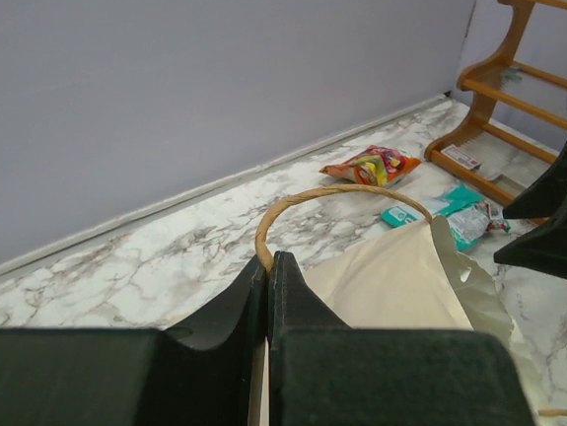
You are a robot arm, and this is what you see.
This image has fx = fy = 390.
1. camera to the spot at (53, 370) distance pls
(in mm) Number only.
32
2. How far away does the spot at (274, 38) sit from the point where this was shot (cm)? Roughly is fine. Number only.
63
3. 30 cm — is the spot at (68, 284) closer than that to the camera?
no
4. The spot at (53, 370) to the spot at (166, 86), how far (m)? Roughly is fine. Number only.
0.60
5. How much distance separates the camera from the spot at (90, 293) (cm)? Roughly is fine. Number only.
55
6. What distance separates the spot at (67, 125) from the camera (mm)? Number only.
534
